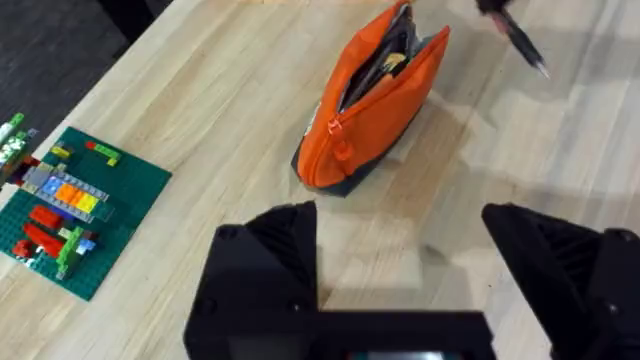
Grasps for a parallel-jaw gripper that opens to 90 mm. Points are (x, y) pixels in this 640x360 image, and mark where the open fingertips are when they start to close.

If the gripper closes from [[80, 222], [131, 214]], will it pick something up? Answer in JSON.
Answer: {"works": false, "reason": "slips"}

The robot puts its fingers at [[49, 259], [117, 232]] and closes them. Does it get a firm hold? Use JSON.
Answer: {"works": false, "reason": "blocked"}

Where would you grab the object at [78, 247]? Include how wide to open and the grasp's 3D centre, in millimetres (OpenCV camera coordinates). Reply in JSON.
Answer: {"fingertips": [[66, 222], [102, 270]], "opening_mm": 76, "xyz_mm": [-255, 68, 398]}

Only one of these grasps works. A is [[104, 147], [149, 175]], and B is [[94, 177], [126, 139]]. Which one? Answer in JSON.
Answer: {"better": "B", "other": "finger_hits_object"}

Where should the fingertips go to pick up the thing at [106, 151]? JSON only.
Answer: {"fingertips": [[99, 163], [113, 143]]}

